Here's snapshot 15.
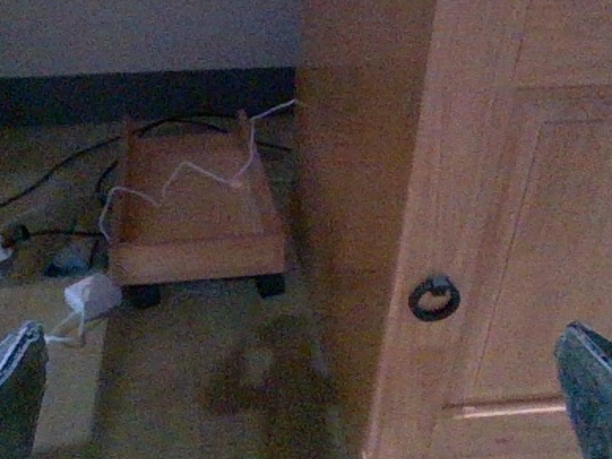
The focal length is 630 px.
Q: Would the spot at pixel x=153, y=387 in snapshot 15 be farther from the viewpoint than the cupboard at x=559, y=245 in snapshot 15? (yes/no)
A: Yes
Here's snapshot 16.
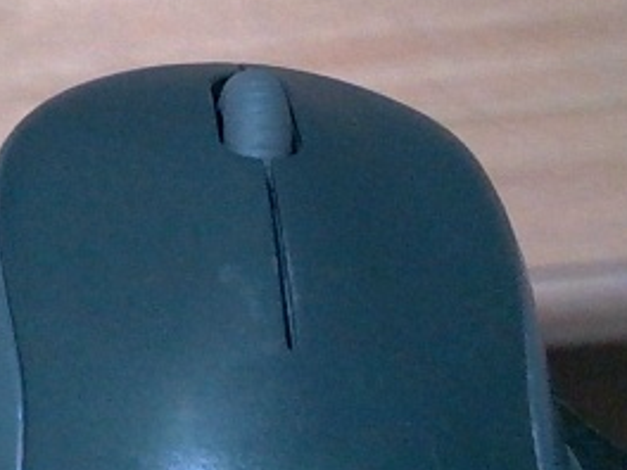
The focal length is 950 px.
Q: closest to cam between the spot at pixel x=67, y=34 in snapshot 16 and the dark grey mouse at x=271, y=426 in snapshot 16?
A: The dark grey mouse at x=271, y=426 in snapshot 16
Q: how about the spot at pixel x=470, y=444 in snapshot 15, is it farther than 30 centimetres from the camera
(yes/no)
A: Yes
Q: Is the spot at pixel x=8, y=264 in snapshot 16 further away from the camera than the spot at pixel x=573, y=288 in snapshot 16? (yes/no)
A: No
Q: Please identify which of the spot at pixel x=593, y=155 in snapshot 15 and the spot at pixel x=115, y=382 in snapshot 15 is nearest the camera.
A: The spot at pixel x=593, y=155 in snapshot 15
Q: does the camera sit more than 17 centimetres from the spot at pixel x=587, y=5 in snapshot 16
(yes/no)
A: Yes
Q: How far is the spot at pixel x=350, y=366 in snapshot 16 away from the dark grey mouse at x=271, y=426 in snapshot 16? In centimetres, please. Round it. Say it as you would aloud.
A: One centimetre
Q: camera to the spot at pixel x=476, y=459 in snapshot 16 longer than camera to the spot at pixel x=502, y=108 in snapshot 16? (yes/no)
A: No
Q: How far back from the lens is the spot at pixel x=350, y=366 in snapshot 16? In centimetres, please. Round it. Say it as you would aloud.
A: Eight centimetres
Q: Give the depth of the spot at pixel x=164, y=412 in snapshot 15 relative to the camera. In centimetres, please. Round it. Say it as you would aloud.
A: Seventy-seven centimetres
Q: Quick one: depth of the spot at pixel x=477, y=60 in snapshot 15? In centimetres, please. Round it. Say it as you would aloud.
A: Forty-one centimetres
